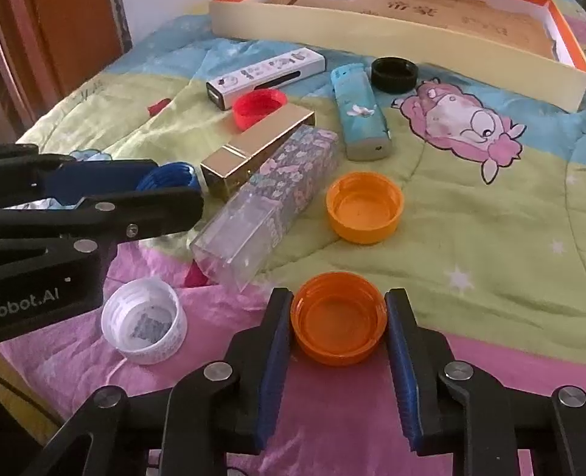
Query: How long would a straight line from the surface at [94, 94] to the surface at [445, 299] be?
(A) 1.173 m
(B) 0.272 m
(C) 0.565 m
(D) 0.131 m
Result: B
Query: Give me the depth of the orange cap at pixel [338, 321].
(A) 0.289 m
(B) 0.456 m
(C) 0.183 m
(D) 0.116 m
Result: D
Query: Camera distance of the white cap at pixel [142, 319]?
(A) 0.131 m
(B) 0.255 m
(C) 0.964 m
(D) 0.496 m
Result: A
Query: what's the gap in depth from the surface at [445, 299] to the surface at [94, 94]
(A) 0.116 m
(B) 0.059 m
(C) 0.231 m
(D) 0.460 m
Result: A
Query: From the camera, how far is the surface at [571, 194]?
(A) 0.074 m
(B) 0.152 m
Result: B
